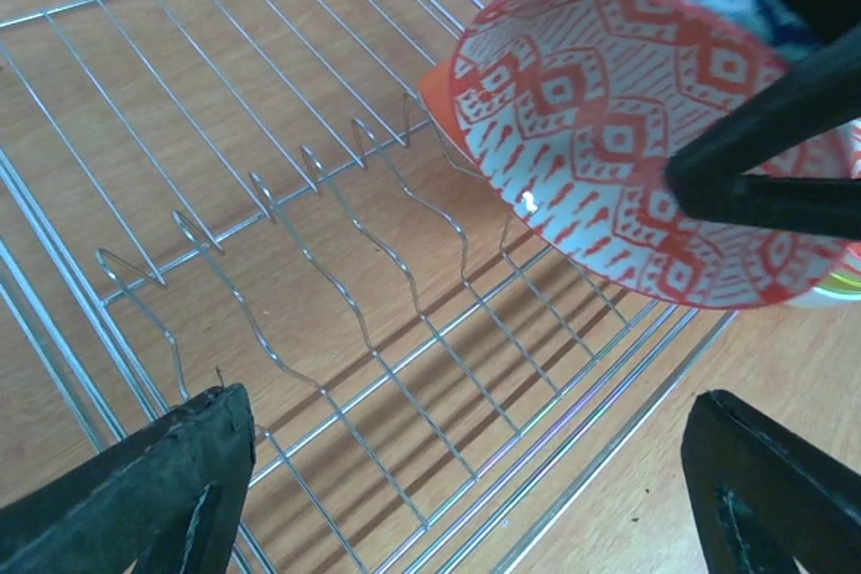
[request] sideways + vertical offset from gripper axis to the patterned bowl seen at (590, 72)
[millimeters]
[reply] right: 36 and up: 36
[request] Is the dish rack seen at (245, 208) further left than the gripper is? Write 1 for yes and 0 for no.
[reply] 1
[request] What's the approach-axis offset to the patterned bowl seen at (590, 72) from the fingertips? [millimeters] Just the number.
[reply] 105
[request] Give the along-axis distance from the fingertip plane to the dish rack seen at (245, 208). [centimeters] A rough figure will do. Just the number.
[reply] 23
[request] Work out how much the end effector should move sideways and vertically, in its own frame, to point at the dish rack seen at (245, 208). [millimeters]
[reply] left: 131 and down: 68
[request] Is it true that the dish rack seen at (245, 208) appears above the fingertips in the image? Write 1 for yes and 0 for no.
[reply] 1
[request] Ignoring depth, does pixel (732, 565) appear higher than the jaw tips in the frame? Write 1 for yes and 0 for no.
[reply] 0
